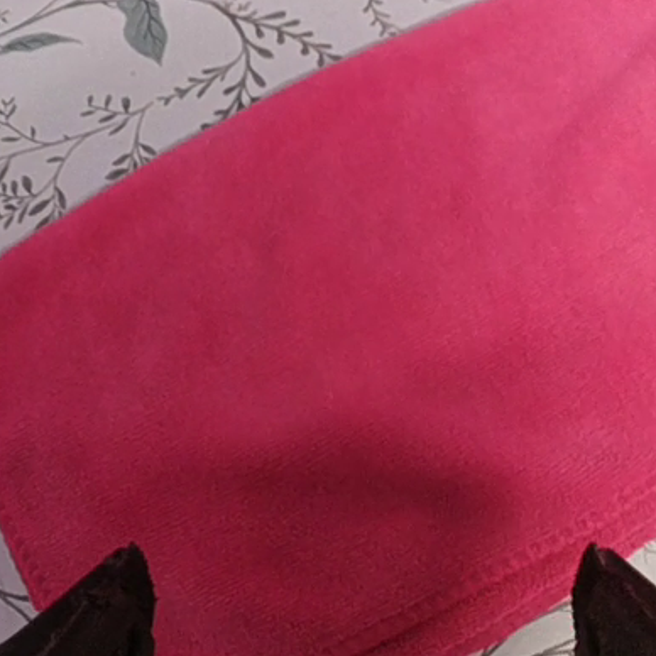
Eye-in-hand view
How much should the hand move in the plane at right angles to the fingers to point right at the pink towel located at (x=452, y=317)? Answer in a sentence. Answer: In its own frame, the gripper should go toward the pink towel by 21 mm to the right and 23 mm up.
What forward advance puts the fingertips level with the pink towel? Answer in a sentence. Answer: Projected onto the approach axis, the distance from the fingertips to the pink towel comes to 60 mm.
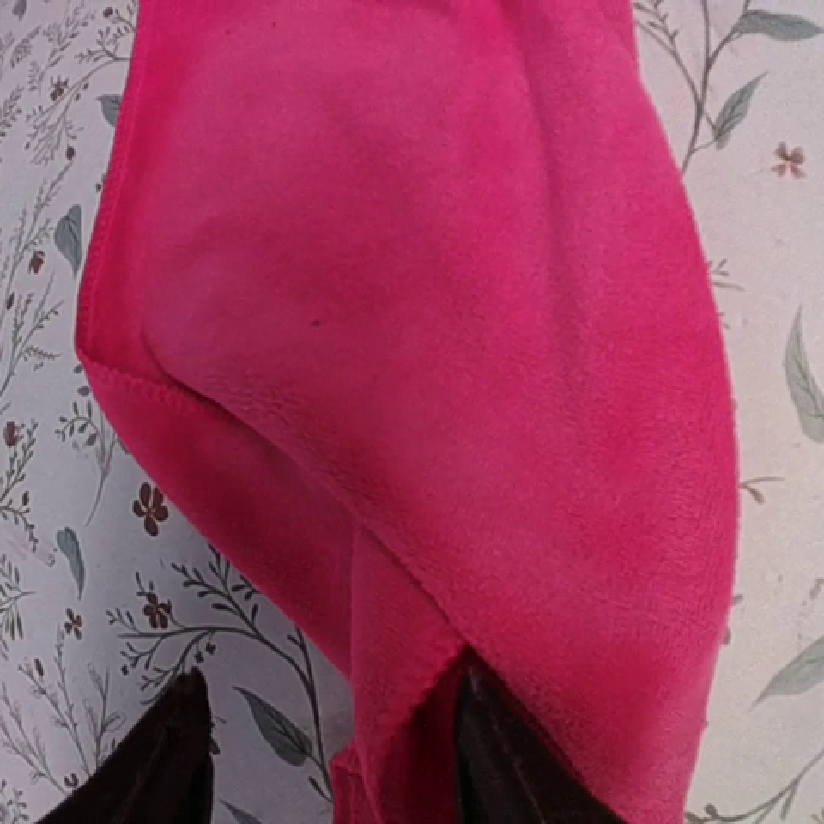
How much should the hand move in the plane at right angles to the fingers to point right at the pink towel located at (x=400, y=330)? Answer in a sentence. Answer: In its own frame, the gripper should go toward the pink towel by 17 mm to the right and 43 mm up.
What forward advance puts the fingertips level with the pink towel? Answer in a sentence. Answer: Projected onto the approach axis, the distance from the fingertips to the pink towel comes to 72 mm.
